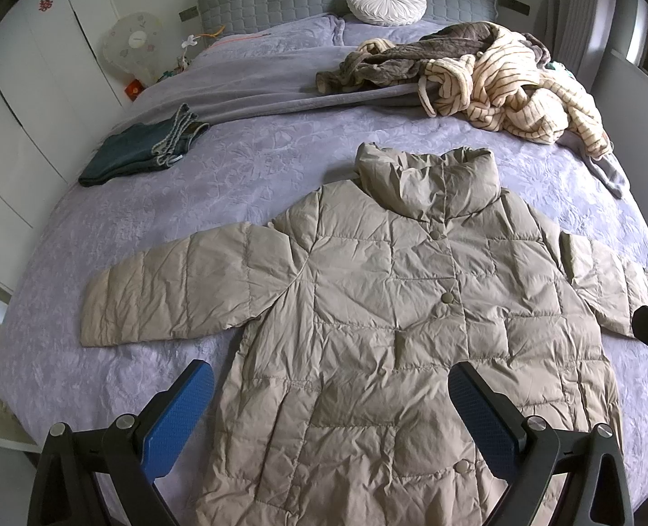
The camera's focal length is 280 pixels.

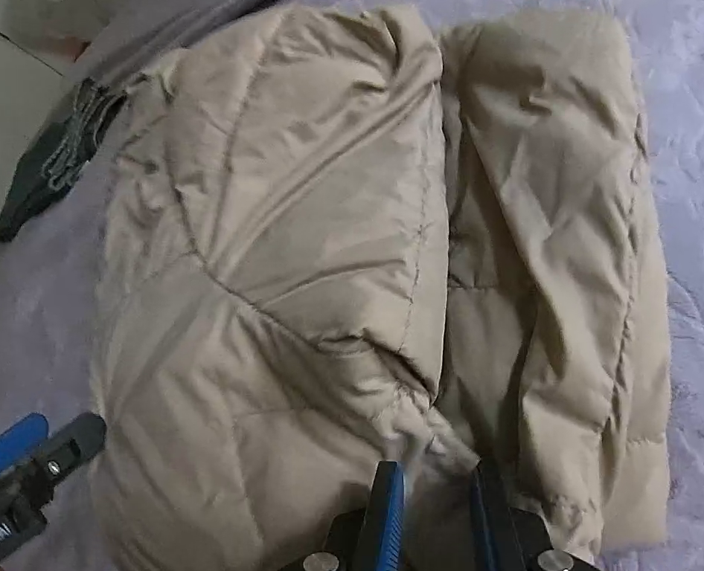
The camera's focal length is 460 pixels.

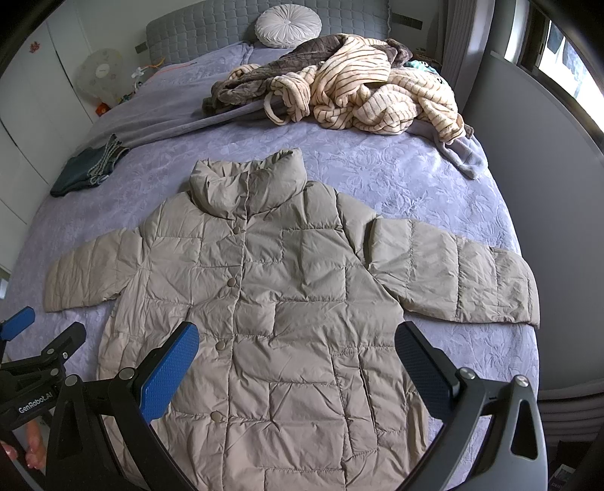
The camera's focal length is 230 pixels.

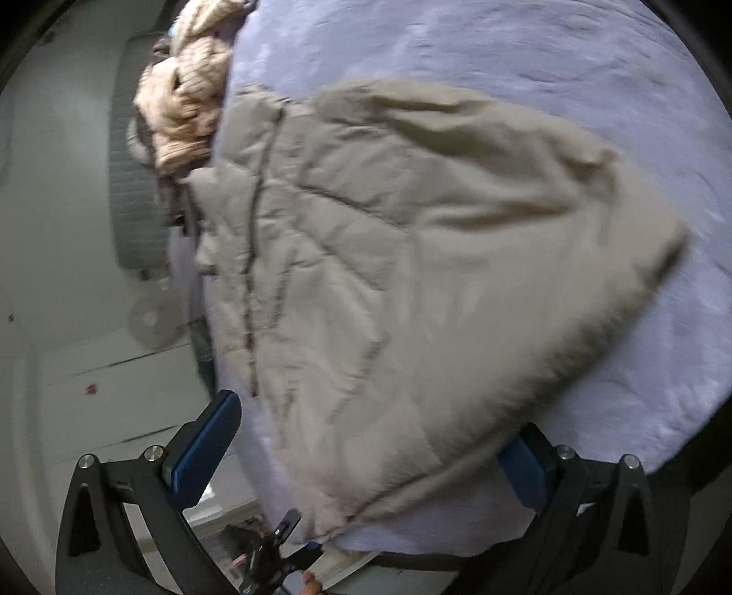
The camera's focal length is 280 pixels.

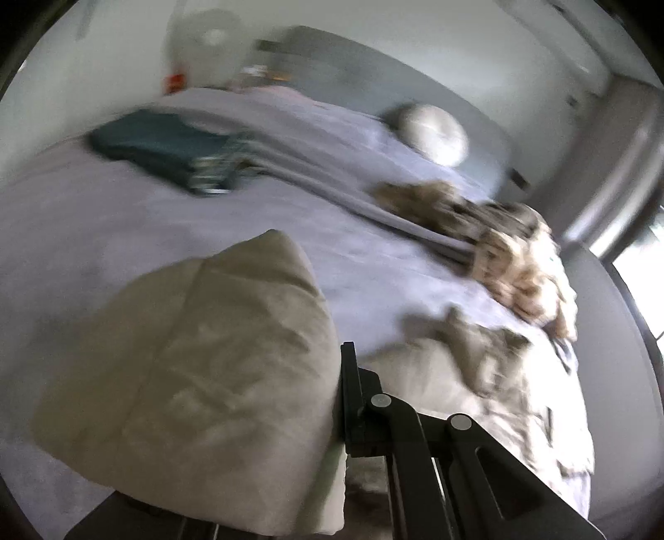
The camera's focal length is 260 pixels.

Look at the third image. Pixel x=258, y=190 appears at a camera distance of 37.3 cm.
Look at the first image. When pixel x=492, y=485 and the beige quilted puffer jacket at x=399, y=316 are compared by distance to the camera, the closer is pixel x=492, y=485.
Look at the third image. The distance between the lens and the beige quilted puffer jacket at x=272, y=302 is 31.1 cm.
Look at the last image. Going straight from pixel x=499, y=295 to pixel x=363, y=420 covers 65.2 cm.
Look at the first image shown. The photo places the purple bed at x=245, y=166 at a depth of 49.4 cm.
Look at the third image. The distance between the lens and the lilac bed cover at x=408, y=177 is 41.8 cm.
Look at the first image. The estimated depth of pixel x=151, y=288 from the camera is 35.7 cm.
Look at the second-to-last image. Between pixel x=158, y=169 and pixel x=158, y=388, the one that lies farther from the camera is pixel x=158, y=388.
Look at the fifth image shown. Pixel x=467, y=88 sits 100.5 cm from the camera.
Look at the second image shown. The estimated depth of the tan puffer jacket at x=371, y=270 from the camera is 11.6 cm.
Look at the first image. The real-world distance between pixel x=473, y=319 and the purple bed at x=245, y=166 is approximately 45.6 cm.
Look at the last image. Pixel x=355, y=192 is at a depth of 50.4 cm.
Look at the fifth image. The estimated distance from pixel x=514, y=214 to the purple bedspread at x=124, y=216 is 76.2 cm.
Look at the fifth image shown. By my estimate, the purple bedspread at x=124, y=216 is 23.5 cm from the camera.
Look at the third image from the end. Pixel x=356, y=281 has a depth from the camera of 31.3 cm.
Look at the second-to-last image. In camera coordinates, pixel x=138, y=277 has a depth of 166.5 cm.
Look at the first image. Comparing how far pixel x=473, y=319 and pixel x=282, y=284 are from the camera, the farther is pixel x=282, y=284.
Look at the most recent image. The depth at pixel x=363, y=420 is 7.4 cm.
